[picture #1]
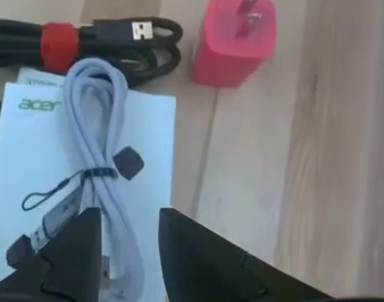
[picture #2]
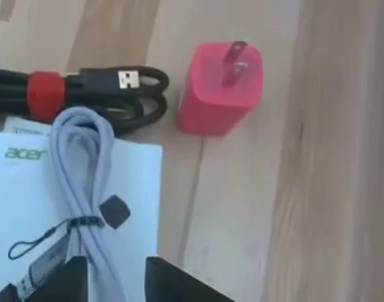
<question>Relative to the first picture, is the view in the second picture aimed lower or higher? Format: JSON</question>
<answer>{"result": "higher"}</answer>
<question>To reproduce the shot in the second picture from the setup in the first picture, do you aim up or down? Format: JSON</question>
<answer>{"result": "up"}</answer>
